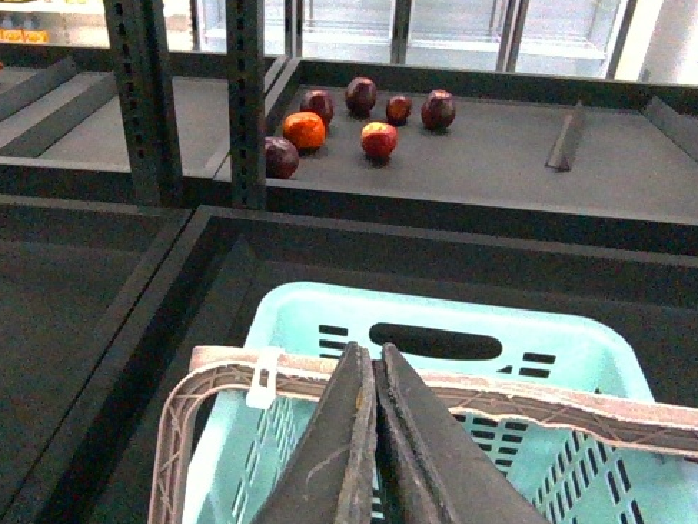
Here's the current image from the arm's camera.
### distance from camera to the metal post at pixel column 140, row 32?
It's about 0.706 m away.

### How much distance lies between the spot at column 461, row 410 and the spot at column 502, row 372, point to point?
About 0.253 m.

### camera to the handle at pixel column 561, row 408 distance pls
The depth is 0.238 m.

